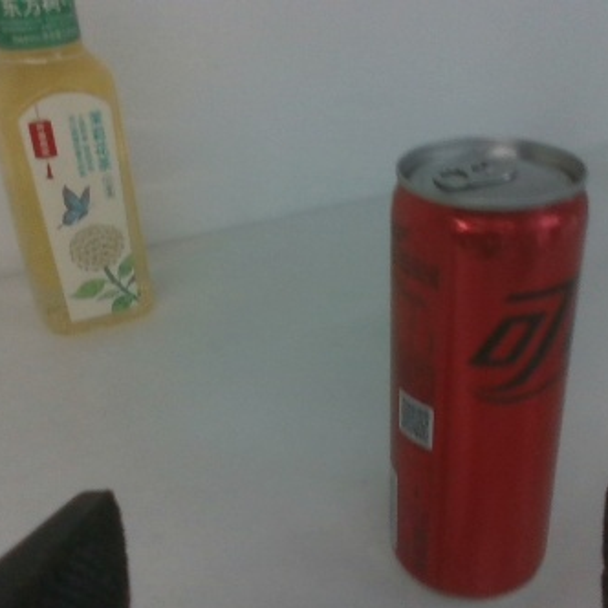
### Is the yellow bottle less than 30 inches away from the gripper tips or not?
Yes

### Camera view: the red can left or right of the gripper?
Right

